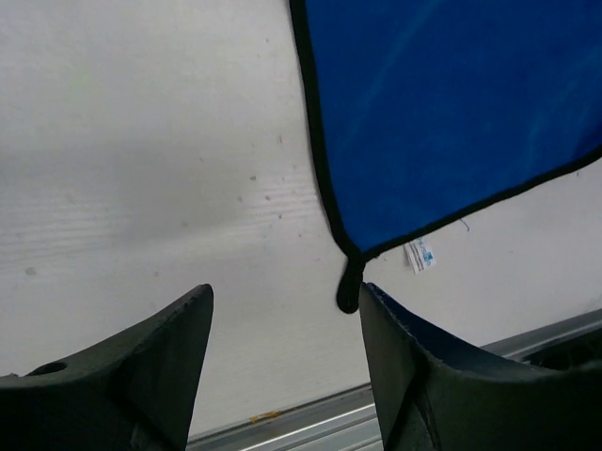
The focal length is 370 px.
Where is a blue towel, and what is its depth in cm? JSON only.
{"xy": [448, 107], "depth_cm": 26.4}
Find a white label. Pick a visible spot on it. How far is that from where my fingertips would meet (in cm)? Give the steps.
Where the fingertips would meet: pixel (286, 289), depth ≈ 14.8 cm
White label: pixel (419, 253), depth ≈ 29.6 cm
Forward = object depth − fingertip depth = 29.6 − 14.8 = 14.8 cm
Right of the fingertips ≈ 9.8 cm
Down from the fingertips ≈ -0.4 cm
Distance = √(forward² + right² + down²) = √(14.8² + 9.8² + (-0.4)²) = 17.8 cm
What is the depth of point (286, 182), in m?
0.238
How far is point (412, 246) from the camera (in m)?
0.291
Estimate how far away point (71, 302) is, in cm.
21.2
